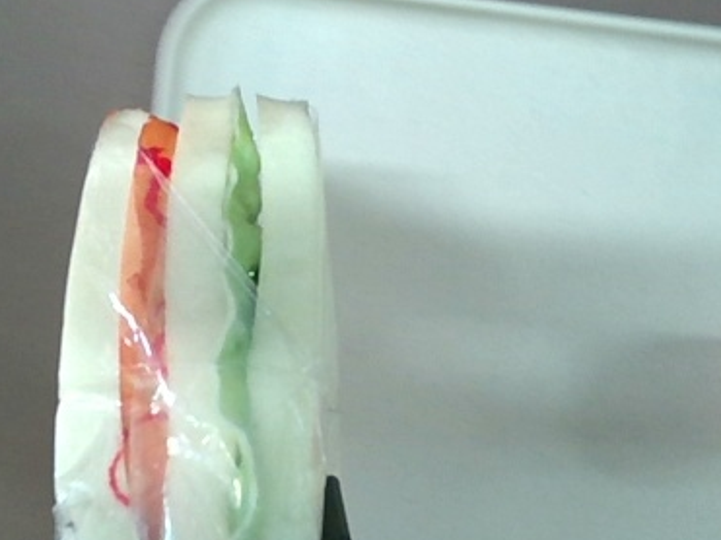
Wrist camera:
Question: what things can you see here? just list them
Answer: wrapped sandwich, white tray, grey surface, small dark tip

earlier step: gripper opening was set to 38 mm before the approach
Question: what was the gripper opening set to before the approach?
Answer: it was set to 38 mm.

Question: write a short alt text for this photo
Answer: a plastic-wrapped white bread sandwich with orange and green fillings in front of a pale tray.

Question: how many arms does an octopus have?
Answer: eight arms

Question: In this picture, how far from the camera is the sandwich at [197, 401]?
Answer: 130 mm.

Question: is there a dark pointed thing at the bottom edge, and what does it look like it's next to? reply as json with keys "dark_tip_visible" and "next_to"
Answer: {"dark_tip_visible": true, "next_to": "wrapped sandwich"}

